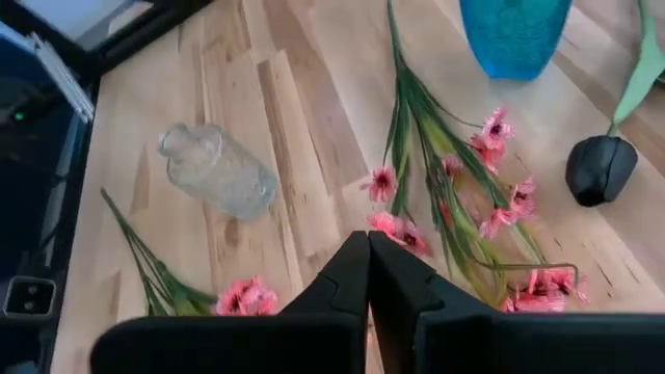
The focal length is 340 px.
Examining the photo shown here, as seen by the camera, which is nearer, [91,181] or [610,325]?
[610,325]

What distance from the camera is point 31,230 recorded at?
1.557 feet

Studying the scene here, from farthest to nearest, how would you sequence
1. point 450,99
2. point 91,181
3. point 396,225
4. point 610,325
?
point 91,181
point 450,99
point 396,225
point 610,325

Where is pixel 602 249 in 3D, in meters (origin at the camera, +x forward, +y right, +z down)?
(0.213, 0.169, 0.040)

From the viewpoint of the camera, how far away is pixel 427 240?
0.26m

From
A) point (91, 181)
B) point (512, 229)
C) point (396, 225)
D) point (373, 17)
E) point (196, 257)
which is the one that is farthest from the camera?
point (91, 181)

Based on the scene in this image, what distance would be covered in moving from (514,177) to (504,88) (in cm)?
8.4

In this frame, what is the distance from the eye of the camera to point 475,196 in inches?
10.16

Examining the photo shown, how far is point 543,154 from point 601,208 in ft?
0.17

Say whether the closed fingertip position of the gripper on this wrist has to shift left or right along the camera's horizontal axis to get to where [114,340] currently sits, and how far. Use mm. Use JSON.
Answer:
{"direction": "left", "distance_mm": 33}

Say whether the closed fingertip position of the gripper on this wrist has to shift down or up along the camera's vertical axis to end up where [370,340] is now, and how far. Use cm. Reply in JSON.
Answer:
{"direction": "down", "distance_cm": 9.4}

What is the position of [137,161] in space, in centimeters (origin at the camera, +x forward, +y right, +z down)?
(46.2, -27.7, -3.5)

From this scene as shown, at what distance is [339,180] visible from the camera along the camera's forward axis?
31.6 centimetres

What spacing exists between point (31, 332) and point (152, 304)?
16.5 centimetres

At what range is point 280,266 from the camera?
0.993 ft

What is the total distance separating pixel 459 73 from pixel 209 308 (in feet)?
1.05

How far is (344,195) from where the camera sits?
30.7 cm

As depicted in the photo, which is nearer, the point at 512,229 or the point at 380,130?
the point at 512,229

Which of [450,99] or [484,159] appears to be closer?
[484,159]

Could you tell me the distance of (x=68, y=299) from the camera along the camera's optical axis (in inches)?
15.73

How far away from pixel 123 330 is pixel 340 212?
10.58 inches

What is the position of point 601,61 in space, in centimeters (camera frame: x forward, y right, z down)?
(26.3, 20.7, -9.9)

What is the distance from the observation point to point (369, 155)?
31.4cm

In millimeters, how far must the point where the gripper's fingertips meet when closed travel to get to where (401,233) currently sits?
160

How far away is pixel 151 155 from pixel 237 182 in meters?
0.24

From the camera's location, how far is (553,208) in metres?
0.23

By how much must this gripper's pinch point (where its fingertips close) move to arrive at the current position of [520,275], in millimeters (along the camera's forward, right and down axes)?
(115, 111, 41)
